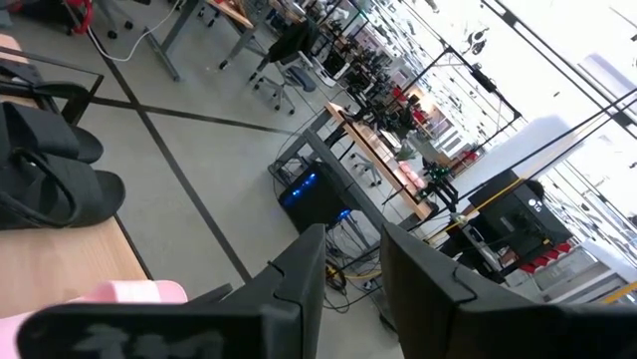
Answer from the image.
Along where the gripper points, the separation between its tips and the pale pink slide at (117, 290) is 21.6 cm.
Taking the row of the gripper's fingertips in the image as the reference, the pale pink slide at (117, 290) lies below it.
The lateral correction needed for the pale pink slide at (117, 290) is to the left.
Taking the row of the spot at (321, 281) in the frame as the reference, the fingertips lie above it.
